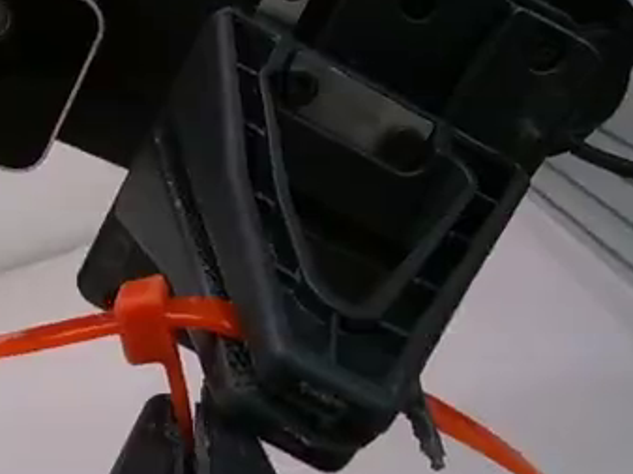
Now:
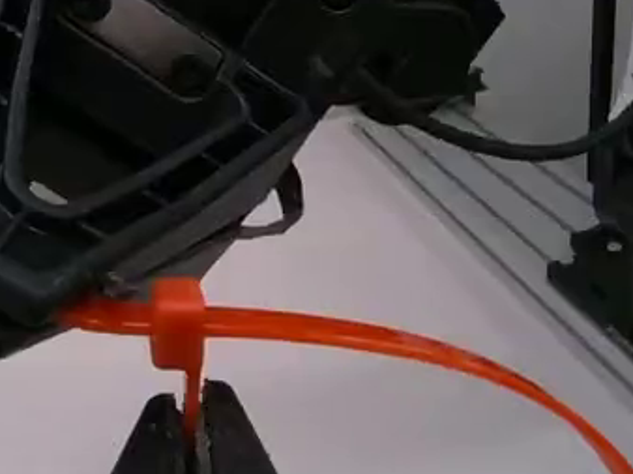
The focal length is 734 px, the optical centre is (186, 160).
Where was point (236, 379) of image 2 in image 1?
hidden
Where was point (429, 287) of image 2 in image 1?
[568, 306]
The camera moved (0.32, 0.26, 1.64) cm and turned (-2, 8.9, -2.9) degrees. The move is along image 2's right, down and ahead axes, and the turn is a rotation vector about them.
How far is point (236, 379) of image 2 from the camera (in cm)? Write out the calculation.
In image 1: hidden, so can't triangulate
Depth ≈ 58.2 cm
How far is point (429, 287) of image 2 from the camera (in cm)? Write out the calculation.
In image 1: (568, 306)
Lens distortion: small
Without the rotation = (568, 306) rotated by (2, -8.9, 2.9) degrees = (425, 286)
Disparity in x = 425 − 429 = -4 px, too small to triangulate
Depth ≈ 63.7 cm
